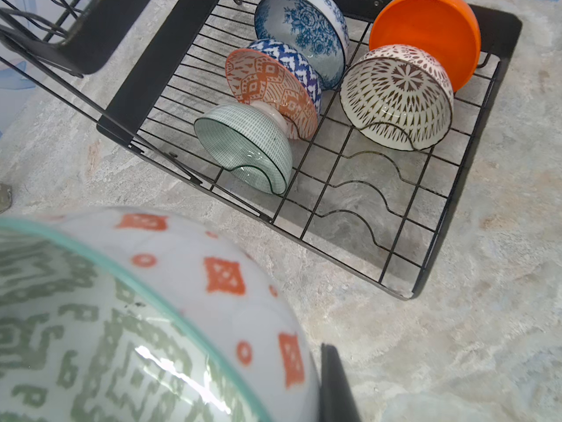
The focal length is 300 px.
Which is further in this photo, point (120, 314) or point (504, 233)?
point (504, 233)

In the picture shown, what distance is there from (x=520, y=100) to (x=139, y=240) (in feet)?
1.330

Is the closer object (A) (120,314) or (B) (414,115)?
(A) (120,314)

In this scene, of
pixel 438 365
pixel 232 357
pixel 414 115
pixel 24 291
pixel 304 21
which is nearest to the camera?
pixel 232 357

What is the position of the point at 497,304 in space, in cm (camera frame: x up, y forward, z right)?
(-8.4, 26.9, 20.9)

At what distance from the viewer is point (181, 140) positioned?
42.5 centimetres

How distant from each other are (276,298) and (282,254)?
0.871 ft

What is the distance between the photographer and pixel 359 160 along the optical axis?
341 millimetres

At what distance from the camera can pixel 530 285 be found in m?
0.265

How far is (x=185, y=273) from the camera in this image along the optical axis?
0.067 metres

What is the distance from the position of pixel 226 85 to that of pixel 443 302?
0.379 metres

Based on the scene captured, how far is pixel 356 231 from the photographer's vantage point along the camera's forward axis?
324 mm

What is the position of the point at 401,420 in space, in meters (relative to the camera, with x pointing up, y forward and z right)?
(-0.180, 0.273, 0.113)

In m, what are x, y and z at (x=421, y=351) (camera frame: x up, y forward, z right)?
(-0.127, 0.280, 0.137)

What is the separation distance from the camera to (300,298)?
1.071 ft

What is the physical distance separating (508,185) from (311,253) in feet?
0.728

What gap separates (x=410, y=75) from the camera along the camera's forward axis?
0.285 metres

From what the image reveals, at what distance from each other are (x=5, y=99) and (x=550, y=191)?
856 millimetres

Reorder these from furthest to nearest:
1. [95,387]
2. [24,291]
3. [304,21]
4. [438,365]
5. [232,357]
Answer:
1. [304,21]
2. [438,365]
3. [95,387]
4. [24,291]
5. [232,357]

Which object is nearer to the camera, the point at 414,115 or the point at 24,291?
the point at 24,291

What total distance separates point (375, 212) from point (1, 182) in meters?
0.552

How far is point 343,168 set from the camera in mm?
345

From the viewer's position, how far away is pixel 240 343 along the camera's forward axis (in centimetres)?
6.3
